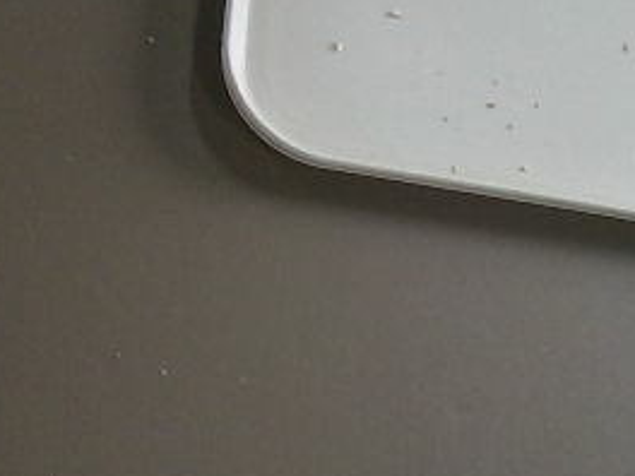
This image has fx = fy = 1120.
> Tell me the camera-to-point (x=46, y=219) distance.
I'd estimate 32.2 cm.
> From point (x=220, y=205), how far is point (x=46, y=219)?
4.9 cm or so.
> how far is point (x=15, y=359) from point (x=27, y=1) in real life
They're about 10.7 cm apart.
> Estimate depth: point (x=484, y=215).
36.6 cm.
